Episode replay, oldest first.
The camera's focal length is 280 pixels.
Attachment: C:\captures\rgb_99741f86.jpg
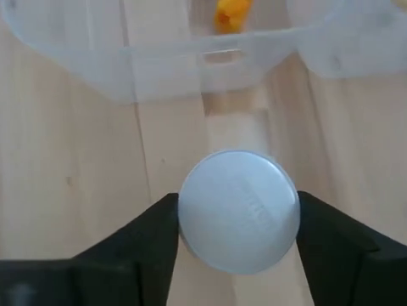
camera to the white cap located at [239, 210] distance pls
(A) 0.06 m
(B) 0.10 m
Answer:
(B) 0.10 m
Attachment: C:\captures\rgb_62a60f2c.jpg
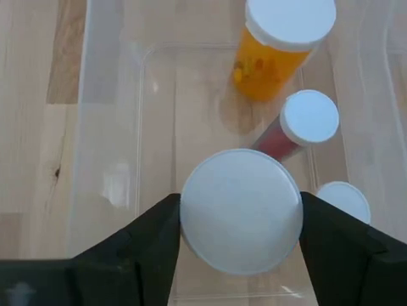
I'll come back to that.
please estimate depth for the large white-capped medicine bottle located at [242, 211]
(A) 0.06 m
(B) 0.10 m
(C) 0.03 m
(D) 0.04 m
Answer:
(B) 0.10 m
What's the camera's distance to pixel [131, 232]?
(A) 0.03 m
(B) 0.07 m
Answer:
(B) 0.07 m
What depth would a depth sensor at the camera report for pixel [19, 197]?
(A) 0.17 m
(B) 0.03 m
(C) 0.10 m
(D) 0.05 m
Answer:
(A) 0.17 m
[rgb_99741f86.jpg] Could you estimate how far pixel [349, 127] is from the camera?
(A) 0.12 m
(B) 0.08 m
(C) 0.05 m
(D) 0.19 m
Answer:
(D) 0.19 m
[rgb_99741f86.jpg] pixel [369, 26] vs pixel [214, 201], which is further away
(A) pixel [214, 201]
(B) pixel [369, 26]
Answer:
(B) pixel [369, 26]
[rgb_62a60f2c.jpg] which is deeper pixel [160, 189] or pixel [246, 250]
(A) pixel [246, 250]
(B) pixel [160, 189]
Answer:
(B) pixel [160, 189]
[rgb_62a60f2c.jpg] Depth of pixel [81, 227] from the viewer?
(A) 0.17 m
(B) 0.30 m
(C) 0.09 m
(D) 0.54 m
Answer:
(A) 0.17 m
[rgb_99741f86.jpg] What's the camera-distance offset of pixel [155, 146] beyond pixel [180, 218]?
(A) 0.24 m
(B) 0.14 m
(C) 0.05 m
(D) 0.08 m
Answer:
(D) 0.08 m
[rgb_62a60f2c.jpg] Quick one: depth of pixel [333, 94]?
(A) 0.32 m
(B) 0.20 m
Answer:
(B) 0.20 m
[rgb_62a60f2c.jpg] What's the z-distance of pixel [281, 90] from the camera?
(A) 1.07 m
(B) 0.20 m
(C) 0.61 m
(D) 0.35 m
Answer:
(B) 0.20 m
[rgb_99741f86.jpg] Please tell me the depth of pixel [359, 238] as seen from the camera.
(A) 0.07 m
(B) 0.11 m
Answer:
(A) 0.07 m
